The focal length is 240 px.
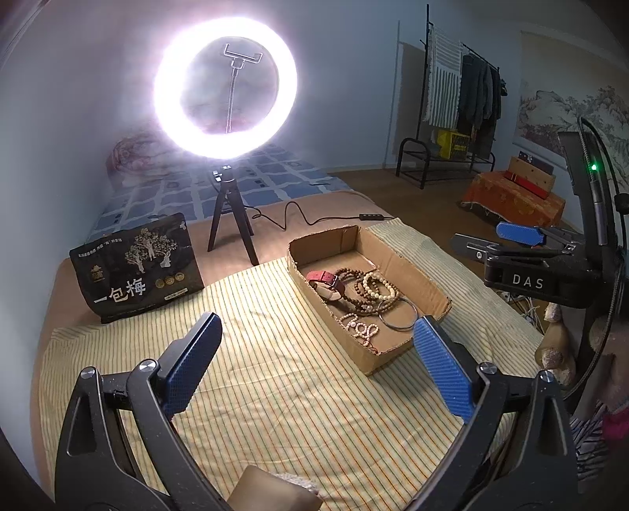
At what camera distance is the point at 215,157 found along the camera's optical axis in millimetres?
383

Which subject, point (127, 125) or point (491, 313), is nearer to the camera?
point (491, 313)

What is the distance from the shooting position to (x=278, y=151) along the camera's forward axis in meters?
1.382

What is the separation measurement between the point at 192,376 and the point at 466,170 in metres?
3.445

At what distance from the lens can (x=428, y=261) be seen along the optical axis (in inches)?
20.04

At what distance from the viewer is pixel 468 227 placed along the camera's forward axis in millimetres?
1371

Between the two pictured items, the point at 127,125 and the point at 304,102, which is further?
the point at 304,102

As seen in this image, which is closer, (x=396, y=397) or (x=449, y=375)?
(x=449, y=375)

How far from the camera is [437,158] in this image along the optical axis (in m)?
1.889

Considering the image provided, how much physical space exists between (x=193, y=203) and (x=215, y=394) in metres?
0.662

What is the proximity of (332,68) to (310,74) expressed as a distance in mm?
201

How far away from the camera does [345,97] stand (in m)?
1.706

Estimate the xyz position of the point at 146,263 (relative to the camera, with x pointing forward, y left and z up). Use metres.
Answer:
(0.338, 0.287, -0.027)

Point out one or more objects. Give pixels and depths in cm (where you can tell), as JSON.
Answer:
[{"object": "open cardboard box", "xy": [408, 271], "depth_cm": 40.7}, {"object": "cream bead bracelet", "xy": [377, 285]}, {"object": "black snack bag", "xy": [136, 267], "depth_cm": 32.9}, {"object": "white bead string", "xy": [359, 328]}, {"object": "red-strap watch", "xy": [324, 280], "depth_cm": 36.5}, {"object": "tripod", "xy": [228, 191], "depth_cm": 44.1}]

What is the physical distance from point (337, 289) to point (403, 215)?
4.054ft

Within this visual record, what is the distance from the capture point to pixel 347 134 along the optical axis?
75.23 inches

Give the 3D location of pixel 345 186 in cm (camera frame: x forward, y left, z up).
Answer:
(89.5, -11.6, 23.5)

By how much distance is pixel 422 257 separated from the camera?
0.518m
